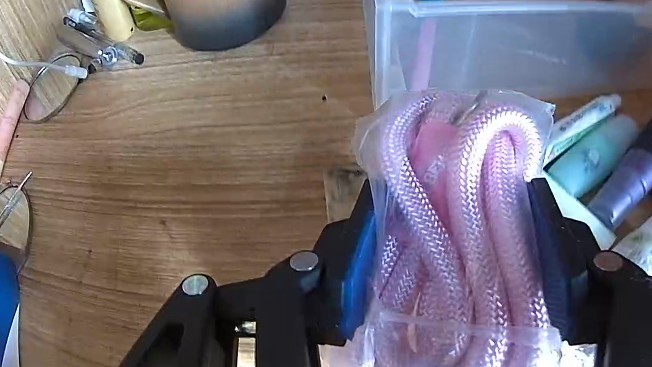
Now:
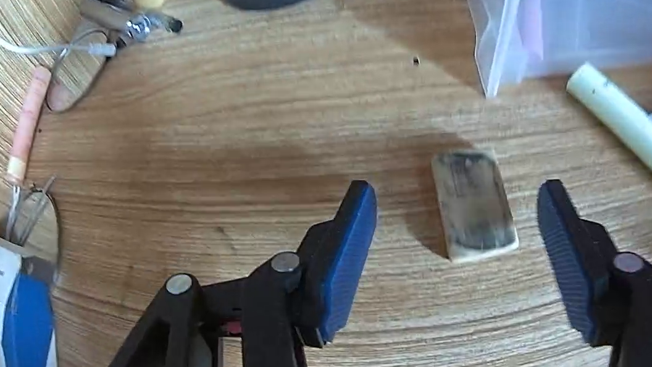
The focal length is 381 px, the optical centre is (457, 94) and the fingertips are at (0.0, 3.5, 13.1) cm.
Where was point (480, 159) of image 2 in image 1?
[361, 175]
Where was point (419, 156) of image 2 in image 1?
[317, 172]
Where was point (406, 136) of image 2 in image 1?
[309, 156]
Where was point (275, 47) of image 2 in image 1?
[216, 82]
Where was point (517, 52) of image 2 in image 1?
[400, 93]
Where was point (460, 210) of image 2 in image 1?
[341, 212]
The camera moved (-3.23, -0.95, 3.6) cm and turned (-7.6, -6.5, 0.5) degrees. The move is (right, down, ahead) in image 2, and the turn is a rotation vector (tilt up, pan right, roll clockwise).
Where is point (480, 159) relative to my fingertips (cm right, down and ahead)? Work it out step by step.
Match in image 1: (361, 175)
Lens distortion: small
Corrected for the turn = (361, 175) rotated by (7.6, 6.5, -0.5) degrees = (408, 123)
Disparity in x = 408 − 480 = -72 px
Pixels from centre = 408 − 457 = -49 px
Depth = (focal length × move right − pixels from centre × move ahead) / disparity = (381 × (-3.23) − (-49) × 3.6) / (-72) = (-1230.63 − (-176.4)) / (-72) = -1054.23 / (-72) = 14.6 cm
Right of the camera = (x − centre x) × depth / focal length = (480 − 457) × 14.6 / 381 = 0.9 cm
Down from the camera = (y − centre y) × depth / focal length = (159 − 94) × 14.6 / 381 = 2.5 cm
Offset = (right, down, depth) − fingertips = (0.9, 2.5, 14.6) − (0.0, 3.5, 13.1) = (0.9, -1.0, 1.5) cm
If I closed now, would that point be between the fingertips? no
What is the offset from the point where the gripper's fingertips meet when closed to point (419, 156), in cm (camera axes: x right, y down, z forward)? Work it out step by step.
Match in image 1: (317, 172)
Lens distortion: too large to triangulate
Estimated depth ≈ 14.7 cm
Right of the camera = (x − centre x) × depth / focal length = (419 − 457) × 14.7 / 381 = -1.5 cm
Down from the camera = (y − centre y) × depth / focal length = (156 − 94) × 14.7 / 381 = 2.4 cm
Offset = (right, down, depth) − fingertips = (-1.5, 2.4, 14.7) − (0.0, 3.5, 13.1) = (-1.5, -1.1, 1.6) cm
If I closed now, would that point be between the fingertips? no
